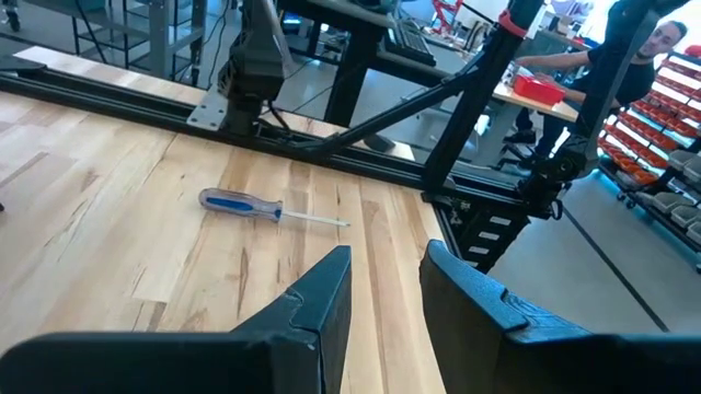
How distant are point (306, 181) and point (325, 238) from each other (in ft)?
0.43

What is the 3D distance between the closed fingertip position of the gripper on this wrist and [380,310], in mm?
336

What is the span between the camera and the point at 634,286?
2.14m

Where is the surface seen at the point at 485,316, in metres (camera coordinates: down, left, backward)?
(0.021, -0.024, -0.064)

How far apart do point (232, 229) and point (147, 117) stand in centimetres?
27.5

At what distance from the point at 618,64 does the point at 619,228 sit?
9.096 feet

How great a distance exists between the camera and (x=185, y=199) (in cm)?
46.8

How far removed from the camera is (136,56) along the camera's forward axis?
2225mm

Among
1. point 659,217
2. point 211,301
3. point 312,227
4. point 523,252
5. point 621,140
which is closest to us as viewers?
point 211,301

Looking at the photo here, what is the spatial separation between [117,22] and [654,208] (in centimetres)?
404.8

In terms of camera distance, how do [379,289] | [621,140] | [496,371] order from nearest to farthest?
[496,371] → [379,289] → [621,140]

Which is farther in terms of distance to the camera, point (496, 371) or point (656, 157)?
point (656, 157)

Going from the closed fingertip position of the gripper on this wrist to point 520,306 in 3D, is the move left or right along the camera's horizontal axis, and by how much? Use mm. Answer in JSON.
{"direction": "right", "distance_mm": 22}

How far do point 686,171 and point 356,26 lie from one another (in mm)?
3171

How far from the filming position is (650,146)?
3129 millimetres

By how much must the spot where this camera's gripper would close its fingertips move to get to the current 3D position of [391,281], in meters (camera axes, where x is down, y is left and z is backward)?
(0.089, -0.041, -0.360)

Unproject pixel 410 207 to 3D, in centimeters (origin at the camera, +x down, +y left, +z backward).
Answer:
(1.2, -10.0, -62.3)

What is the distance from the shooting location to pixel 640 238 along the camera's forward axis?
8.974ft

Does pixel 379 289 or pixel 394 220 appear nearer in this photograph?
pixel 379 289

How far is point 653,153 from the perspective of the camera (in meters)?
3.06

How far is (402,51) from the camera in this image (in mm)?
1050

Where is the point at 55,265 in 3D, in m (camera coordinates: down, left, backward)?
(0.064, 0.292, -0.344)

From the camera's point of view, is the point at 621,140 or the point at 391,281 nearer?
the point at 391,281

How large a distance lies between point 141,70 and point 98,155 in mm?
2038

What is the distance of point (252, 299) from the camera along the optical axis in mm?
384

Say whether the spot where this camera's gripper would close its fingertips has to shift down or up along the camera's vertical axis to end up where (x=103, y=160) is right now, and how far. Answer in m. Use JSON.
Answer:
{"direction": "up", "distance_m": 0.074}

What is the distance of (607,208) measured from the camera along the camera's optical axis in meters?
2.99
